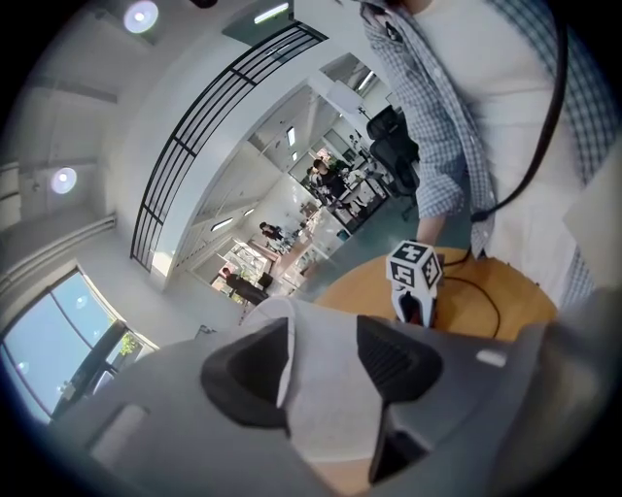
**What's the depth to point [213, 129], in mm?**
That's 1631 millimetres.

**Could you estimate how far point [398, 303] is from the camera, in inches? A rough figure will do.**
I'd say 12 inches.

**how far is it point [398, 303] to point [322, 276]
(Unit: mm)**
Best guess: 2202 millimetres.

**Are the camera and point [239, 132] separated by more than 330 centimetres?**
No

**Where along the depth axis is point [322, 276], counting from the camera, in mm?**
The camera is 2481 millimetres from point [322, 276].

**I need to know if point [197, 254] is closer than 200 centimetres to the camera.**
No

